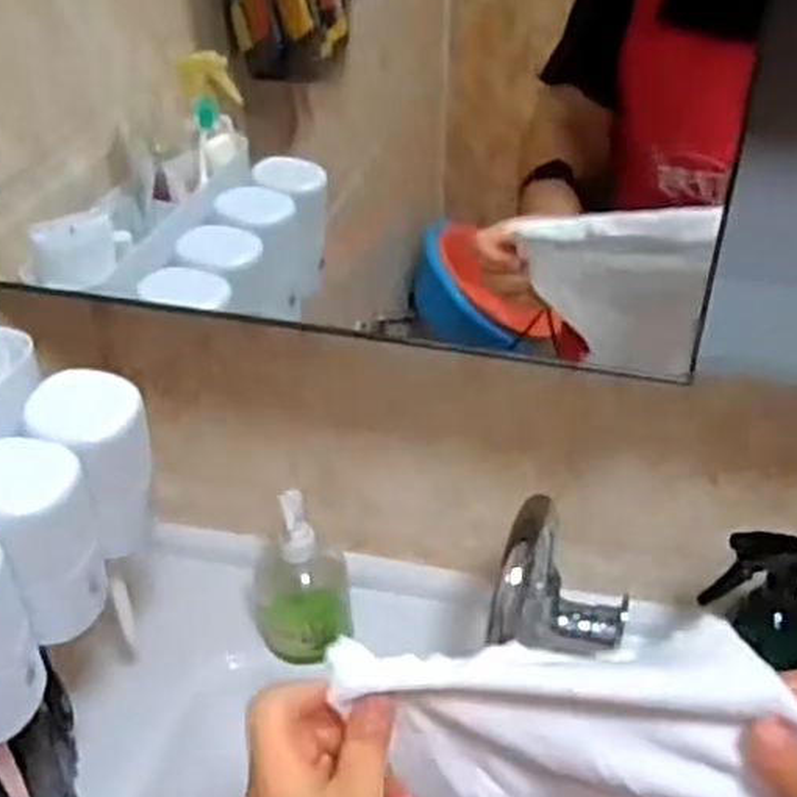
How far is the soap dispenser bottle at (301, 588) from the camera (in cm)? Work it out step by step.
Opposite edges: (289, 490), (306, 666)
Actual size ~ 15.1 cm
Size in pixels = sqrt((306 - 289)**2 + (666 - 490)**2) = 177 px
Focal length ~ 970 px
Distance from the camera = focal length * actual size / size in pixels = 970 * 15.1 / 177 = 82.8 cm
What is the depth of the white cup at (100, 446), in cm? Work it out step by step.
Opposite edges: (42, 381), (145, 545)
Actual size ~ 12.4 cm
Size in pixels = sqrt((145 - 42)**2 + (545 - 381)**2) = 194 px
Distance from the camera = focal length * actual size / size in pixels = 970 * 12.4 / 194 = 62.0 cm
